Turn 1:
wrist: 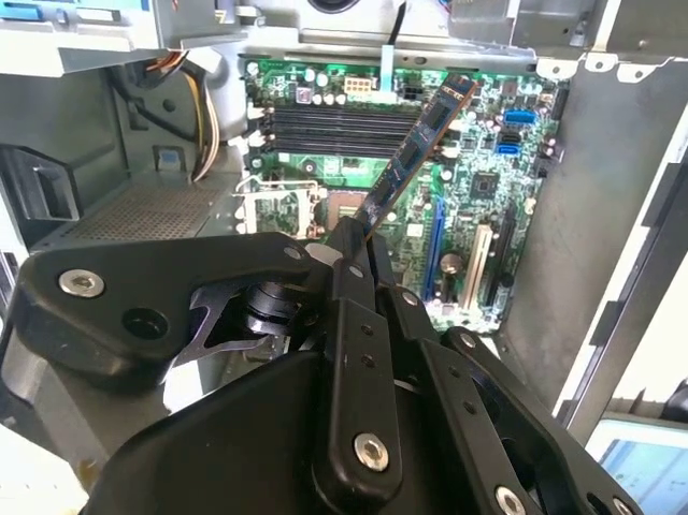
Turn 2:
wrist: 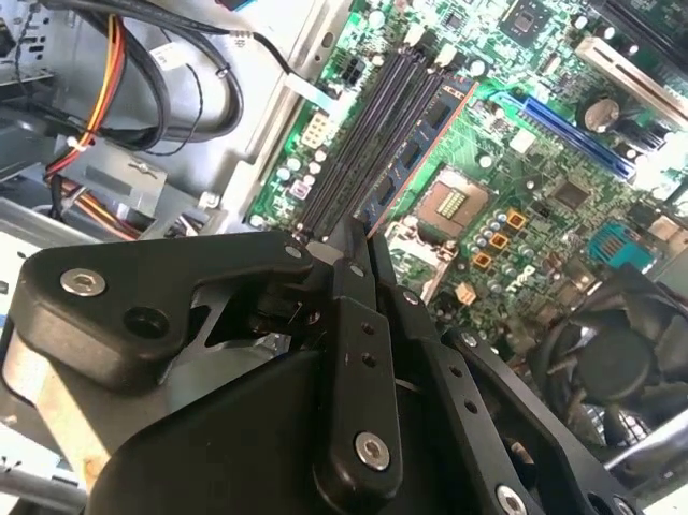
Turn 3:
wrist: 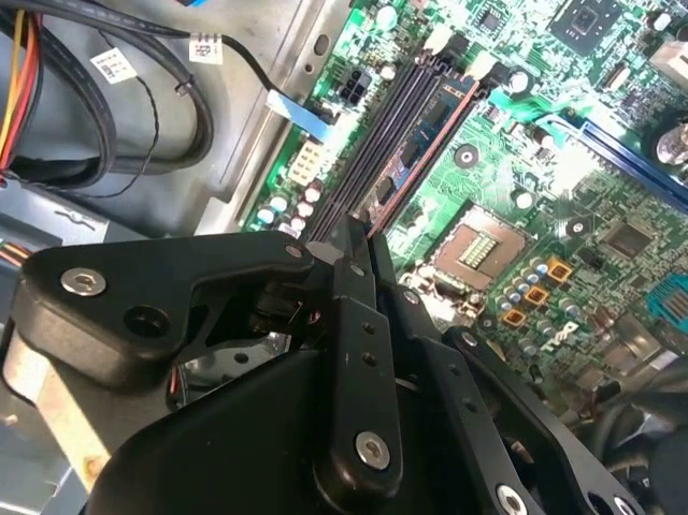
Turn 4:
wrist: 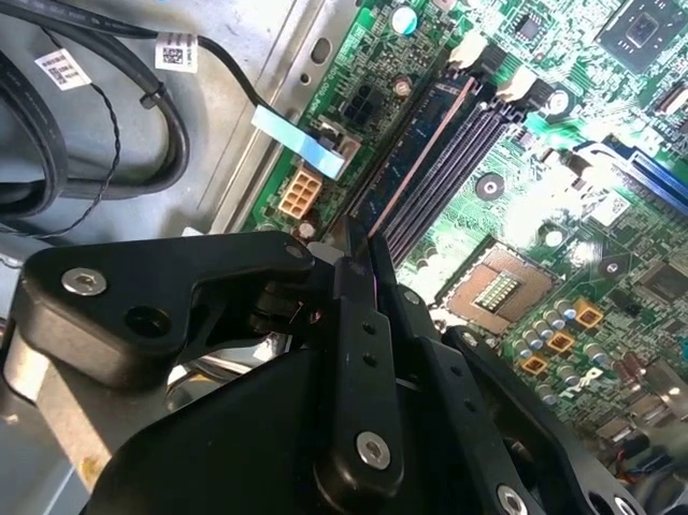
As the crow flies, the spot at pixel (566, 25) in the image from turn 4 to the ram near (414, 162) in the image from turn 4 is 7 centimeters.
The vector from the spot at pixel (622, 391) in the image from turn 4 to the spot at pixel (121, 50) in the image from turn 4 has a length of 29 centimeters.
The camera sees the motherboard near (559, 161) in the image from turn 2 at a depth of 29 centimeters.
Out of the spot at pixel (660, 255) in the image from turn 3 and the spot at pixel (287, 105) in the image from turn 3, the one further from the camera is the spot at pixel (660, 255) in the image from turn 3.
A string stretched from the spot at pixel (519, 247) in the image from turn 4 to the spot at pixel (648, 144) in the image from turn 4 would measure 6 centimeters.
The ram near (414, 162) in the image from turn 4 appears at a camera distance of 16 centimeters.
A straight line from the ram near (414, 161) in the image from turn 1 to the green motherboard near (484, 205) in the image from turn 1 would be 24 centimeters long.
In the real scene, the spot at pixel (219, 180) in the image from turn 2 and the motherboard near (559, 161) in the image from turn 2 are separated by 24 centimeters, point to point.
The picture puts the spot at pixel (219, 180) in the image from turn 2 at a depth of 32 centimeters.
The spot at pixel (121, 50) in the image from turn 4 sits 15 centimeters from the camera.
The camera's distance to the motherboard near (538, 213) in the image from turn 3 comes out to 22 centimeters.
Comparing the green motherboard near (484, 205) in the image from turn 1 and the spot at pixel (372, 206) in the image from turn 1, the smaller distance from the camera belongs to the spot at pixel (372, 206) in the image from turn 1.
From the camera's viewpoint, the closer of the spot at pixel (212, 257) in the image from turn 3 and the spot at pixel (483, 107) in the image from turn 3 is the spot at pixel (212, 257) in the image from turn 3.
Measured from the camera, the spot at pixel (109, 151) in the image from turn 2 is 25 centimeters away.
